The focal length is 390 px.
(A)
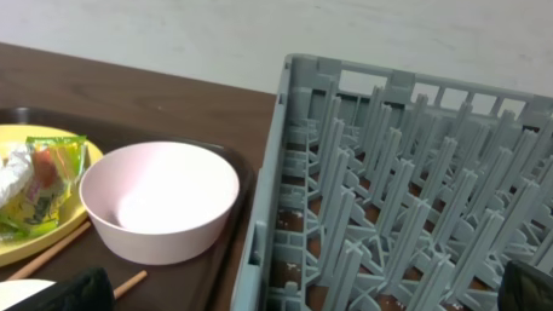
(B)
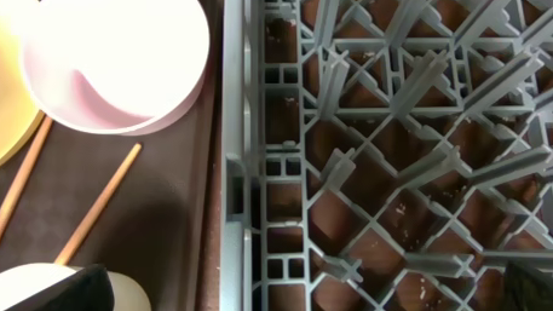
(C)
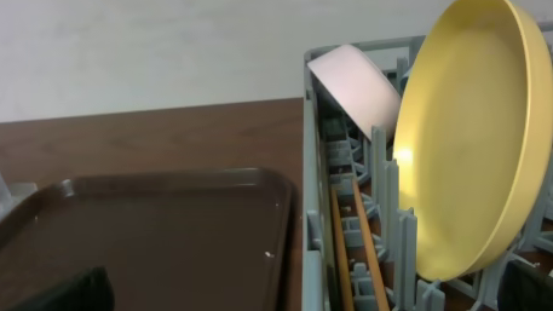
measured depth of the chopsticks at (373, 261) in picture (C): 11.2 inches.
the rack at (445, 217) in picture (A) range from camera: 13.3 inches.
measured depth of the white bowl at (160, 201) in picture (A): 14.1 inches.
